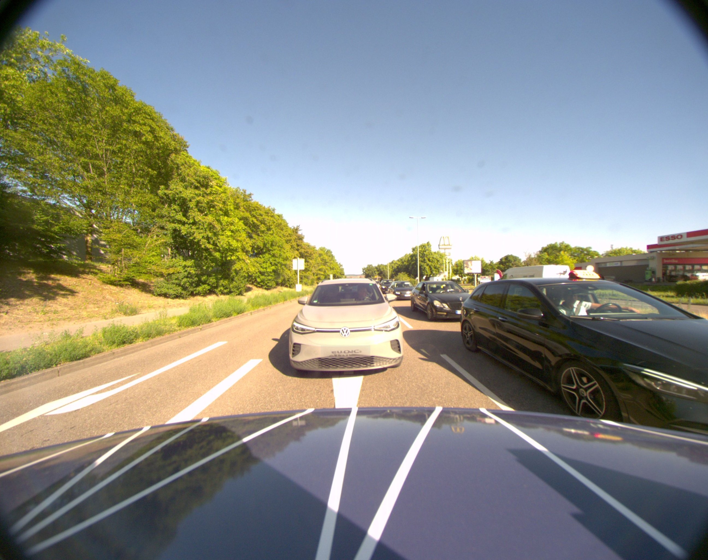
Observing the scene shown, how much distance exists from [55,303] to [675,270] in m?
62.8

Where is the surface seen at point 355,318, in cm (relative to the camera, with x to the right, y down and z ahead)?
(0, 60, 420)

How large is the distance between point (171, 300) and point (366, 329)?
1537 cm

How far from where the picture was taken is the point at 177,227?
13.4 meters

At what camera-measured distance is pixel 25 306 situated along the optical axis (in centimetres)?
879

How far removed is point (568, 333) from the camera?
9.21ft

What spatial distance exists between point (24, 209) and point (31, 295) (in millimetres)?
4002

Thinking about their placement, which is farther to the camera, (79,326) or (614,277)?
(614,277)

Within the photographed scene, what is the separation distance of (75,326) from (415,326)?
464 inches

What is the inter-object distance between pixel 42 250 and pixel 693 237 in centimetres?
5179

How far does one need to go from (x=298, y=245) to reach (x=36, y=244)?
133 feet

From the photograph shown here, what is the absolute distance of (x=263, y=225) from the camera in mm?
28284

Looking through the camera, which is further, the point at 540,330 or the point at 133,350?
the point at 133,350

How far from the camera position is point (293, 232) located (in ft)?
138

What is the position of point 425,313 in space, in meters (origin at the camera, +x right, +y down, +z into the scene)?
(2.78, 1.21, 9.81)

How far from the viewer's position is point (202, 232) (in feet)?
53.5

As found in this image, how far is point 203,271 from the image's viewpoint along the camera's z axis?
16.6 m

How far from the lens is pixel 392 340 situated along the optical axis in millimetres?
3826

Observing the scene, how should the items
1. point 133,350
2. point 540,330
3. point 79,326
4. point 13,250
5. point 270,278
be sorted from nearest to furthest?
point 540,330
point 133,350
point 79,326
point 13,250
point 270,278

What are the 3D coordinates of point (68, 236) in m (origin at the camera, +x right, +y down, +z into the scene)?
(-12.76, -2.04, 11.05)

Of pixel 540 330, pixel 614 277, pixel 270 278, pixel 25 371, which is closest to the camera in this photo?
pixel 540 330

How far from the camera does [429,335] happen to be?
739cm

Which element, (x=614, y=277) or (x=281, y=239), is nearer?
(x=281, y=239)
